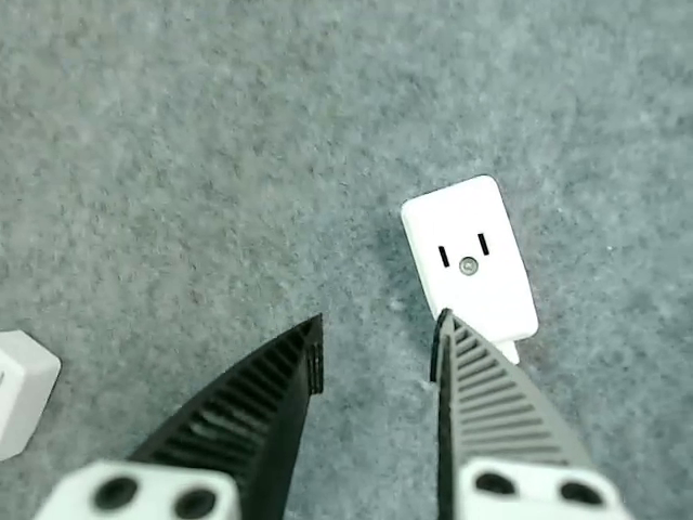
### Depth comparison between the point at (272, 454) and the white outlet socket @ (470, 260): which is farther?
white outlet socket @ (470, 260)

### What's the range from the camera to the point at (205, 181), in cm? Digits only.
18.8

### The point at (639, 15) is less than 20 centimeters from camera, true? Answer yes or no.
yes

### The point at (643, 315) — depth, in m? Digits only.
0.144

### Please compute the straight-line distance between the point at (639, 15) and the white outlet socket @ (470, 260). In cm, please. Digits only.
9.1

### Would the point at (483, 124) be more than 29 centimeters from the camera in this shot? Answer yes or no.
no

